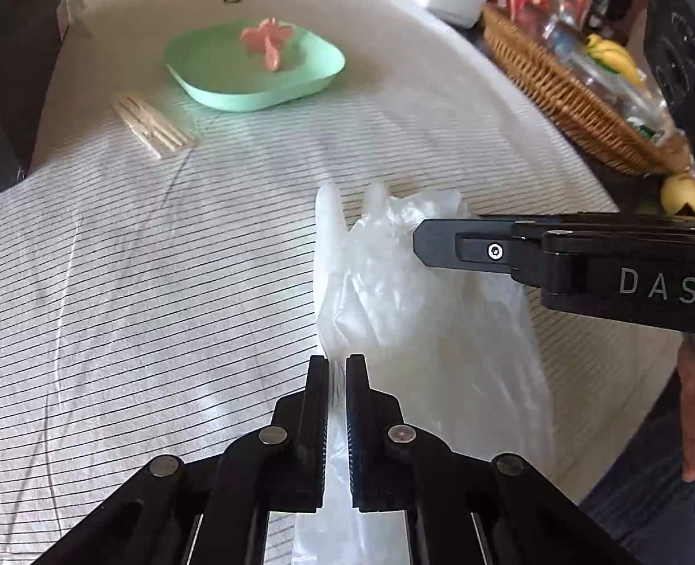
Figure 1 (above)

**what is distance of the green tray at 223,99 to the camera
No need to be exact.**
Approximately 187 millimeters.

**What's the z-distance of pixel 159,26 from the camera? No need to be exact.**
Approximately 262 millimeters.

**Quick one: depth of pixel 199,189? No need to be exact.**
Approximately 175 millimeters.

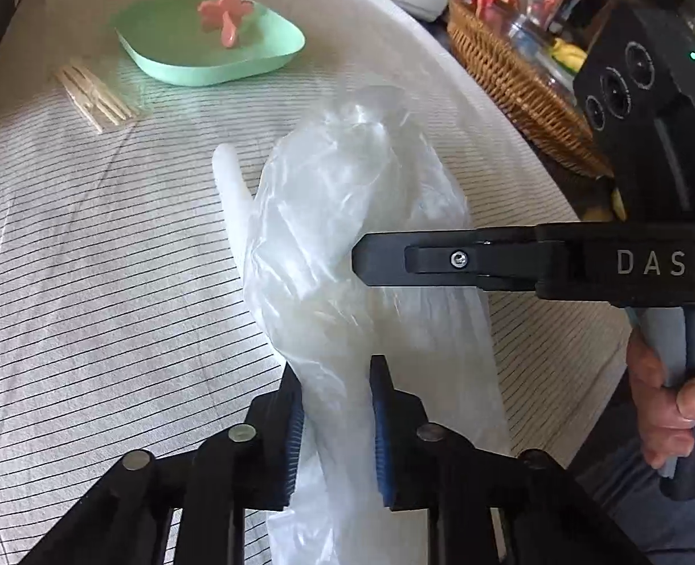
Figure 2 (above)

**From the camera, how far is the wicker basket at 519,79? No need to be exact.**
Approximately 293 millimeters.

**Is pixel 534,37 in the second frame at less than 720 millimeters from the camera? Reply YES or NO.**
YES.

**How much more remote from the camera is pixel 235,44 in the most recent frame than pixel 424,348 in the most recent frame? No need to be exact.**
Approximately 80 millimeters.

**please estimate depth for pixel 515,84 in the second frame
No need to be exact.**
Approximately 304 millimeters.

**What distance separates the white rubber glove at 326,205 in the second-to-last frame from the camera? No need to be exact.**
Approximately 174 millimeters.

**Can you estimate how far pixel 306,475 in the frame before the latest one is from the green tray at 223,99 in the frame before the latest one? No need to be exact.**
Approximately 207 millimeters.

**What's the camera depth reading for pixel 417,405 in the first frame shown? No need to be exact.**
Approximately 132 millimeters.

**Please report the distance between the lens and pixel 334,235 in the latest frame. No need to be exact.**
Approximately 125 millimeters.

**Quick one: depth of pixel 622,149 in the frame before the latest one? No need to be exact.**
Approximately 286 millimeters.

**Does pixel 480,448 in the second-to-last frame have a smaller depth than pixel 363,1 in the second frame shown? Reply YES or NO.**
YES.

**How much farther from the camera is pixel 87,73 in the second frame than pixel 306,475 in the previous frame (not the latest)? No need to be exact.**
82 millimeters.

